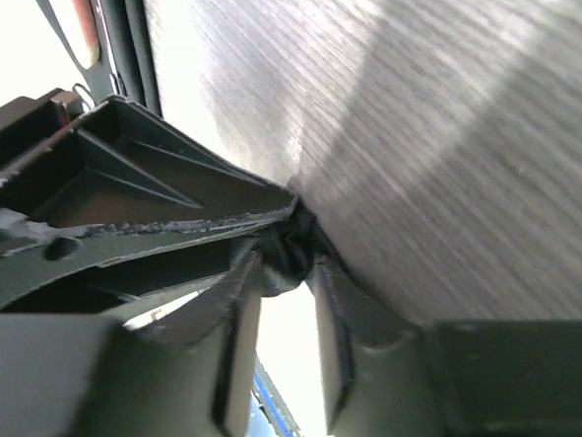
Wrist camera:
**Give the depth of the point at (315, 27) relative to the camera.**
105 mm from the camera.

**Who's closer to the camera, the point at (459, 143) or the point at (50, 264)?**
Looks like the point at (459, 143).

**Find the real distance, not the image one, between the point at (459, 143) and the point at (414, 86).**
16 mm

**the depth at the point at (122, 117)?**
Estimated at 150 mm.

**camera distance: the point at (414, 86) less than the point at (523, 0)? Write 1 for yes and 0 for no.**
0

